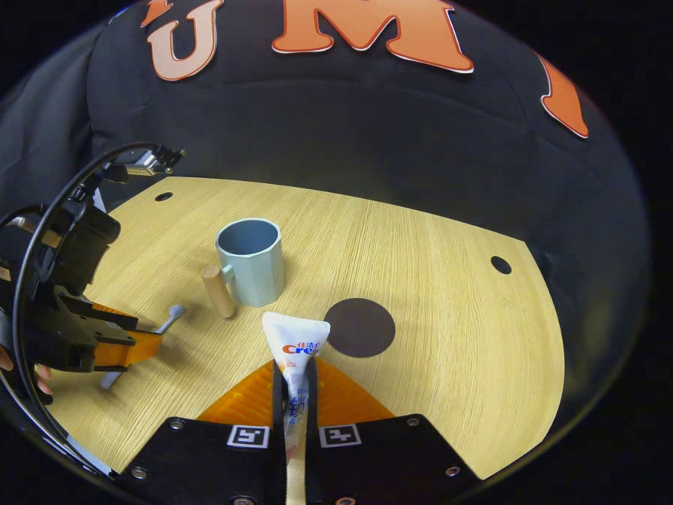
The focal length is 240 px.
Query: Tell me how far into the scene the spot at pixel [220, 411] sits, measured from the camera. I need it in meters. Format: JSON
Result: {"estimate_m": 0.069}
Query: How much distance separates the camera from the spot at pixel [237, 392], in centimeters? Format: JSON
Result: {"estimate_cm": 8.8}
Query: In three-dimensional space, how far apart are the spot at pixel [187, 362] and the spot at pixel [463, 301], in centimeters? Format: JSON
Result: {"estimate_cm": 31.8}
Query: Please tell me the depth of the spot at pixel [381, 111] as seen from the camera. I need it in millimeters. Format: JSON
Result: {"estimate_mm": 359}
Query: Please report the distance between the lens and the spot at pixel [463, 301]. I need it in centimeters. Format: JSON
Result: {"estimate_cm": 26.8}
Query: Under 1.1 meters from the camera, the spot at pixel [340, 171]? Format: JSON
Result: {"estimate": true}
